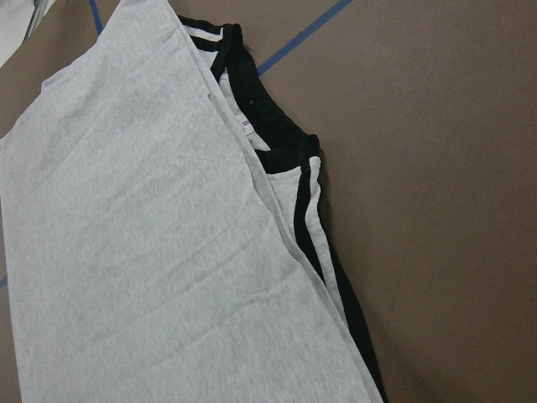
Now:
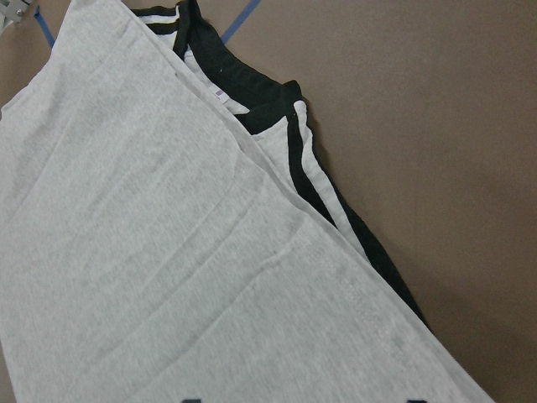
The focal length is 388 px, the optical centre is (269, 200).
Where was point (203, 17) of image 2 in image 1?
[244, 44]
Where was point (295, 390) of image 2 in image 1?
out of view
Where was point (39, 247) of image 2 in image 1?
[56, 224]
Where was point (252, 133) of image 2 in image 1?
[267, 172]
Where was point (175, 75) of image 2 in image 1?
[208, 95]
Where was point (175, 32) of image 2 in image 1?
[216, 52]
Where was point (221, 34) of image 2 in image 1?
[258, 65]
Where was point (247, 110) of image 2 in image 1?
[268, 148]
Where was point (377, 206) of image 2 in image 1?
[364, 272]
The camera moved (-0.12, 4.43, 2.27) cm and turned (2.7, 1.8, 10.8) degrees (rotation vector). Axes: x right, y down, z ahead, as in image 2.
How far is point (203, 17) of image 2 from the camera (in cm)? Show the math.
In image 1: (244, 44)
Lens distortion: small
With the camera's turn undone = (244, 44) rotated by (-2.7, -1.8, -10.8) degrees = (206, 73)
Shift in y = 73 - 17 = 56 px
Pixels from centre = 73 - 200 = -127 px
Depth = (focal length · move down - pixels from centre · move ahead) / shift = (388 · 4.43 - (-127) · 2.27) / 56 = (1718.84 - (-288.29)) / 56 = 2007.13 / 56 = 35.8 cm
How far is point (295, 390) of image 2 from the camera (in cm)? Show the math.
In image 1: out of view, so can't triangulate
Depth by eye ≈ 23.3 cm
